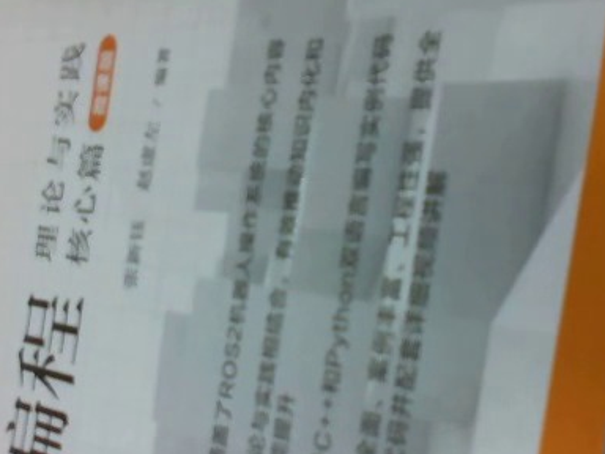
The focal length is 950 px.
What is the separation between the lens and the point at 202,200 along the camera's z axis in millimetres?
160

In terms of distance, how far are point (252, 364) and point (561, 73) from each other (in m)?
0.063

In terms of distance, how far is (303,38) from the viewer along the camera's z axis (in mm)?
150

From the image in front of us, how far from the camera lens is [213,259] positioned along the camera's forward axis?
157mm

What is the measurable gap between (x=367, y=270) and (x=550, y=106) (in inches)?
1.32

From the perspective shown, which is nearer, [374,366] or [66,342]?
[374,366]

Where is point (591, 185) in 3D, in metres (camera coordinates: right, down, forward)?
(0.035, -0.005, 0.117)

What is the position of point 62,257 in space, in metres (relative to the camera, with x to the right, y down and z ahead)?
(-0.046, 0.006, 0.182)

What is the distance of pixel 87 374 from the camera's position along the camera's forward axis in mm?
174

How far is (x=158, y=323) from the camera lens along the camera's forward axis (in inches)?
6.43

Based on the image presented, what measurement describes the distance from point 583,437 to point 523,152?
37 mm

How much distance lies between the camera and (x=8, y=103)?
200 mm

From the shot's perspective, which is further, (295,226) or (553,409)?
(295,226)

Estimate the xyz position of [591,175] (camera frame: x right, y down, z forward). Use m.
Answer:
(0.035, -0.006, 0.118)

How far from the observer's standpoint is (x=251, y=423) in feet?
0.482

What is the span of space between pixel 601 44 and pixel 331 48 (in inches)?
1.65

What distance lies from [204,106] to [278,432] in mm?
56

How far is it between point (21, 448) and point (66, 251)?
0.040 m

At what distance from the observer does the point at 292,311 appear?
14.4 centimetres

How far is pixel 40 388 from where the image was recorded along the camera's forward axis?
18.2cm

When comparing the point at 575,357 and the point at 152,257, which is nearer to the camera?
the point at 575,357
